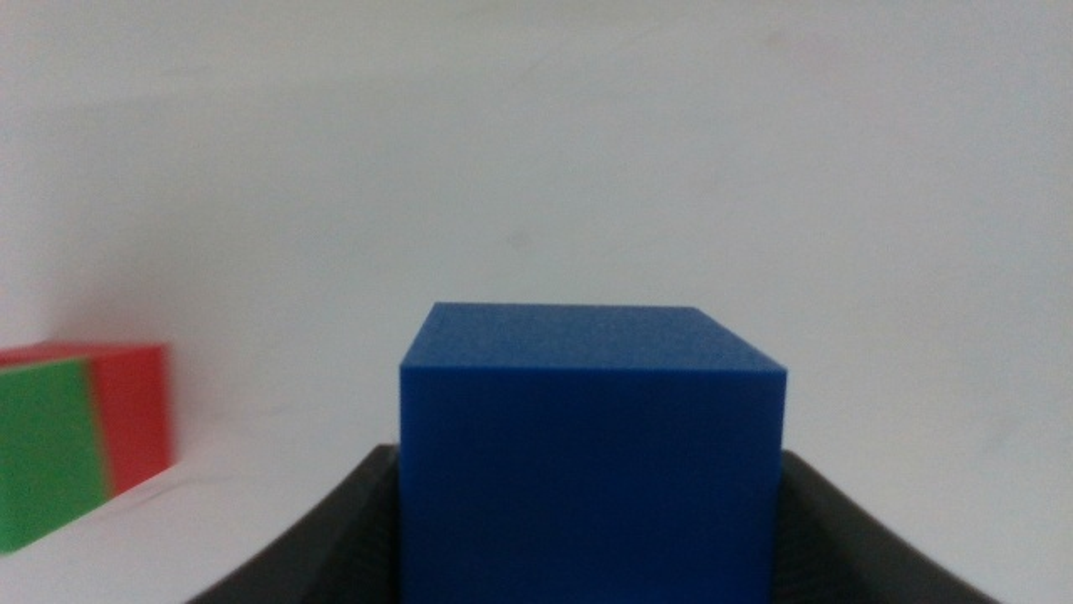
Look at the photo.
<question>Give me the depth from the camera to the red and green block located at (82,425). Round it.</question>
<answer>26 cm.</answer>
